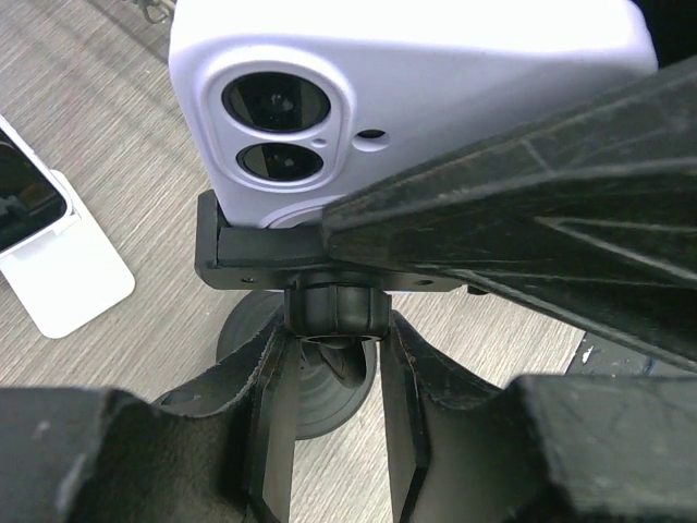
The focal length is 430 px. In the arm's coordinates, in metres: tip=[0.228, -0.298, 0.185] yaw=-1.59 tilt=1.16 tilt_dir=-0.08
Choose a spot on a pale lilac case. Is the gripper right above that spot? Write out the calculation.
Pale lilac case: pixel (436, 98)
Spot straight below the gripper: (339, 316)
Gap right in the image ≈ 0.002 m
Gap up in the image ≈ 0.018 m
Image right, in the arm's axes = (cos(yaw), sin(yaw)) = (cos(-1.59), sin(-1.59)) = (-0.019, -1.000)
Image up, in the arm's axes = (-sin(yaw), cos(yaw)) = (1.000, -0.019)
Move = gap right * image right + gap up * image up = 0.002 * (-0.019, -1.000) + 0.018 * (1.000, -0.019) = (0.018, -0.002) m
New position = tip + move = (0.228, -0.298) + (0.018, -0.002) = (0.246, -0.300) m
Distance to move = sqrt(0.018^2 + (-0.002)^2) = 0.018 m
Lined up (within 0.02 m)? 0.018 < 0.02, so yes
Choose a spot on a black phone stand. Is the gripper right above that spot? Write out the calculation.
Black phone stand: pixel (253, 259)
Spot straight below the gripper: (339, 316)
Gap right in the image ≈ -0.027 m
Gap up in the image ≈ 0.006 m
Image right, in the arm's axes = (cos(yaw), sin(yaw)) = (cos(-1.59), sin(-1.59)) = (-0.019, -1.000)
Image up, in the arm's axes = (-sin(yaw), cos(yaw)) = (1.000, -0.019)
Move = gap right * image right + gap up * image up = -0.027 * (-0.019, -1.000) + 0.006 * (1.000, -0.019) = (0.007, 0.027) m
New position = tip + move = (0.228, -0.298) + (0.007, 0.027) = (0.235, -0.271) m
Distance to move = sqrt(0.007^2 + 0.027^2) = 0.028 m
Lined up (within 0.02 m)? 0.028 >= 0.02, so no
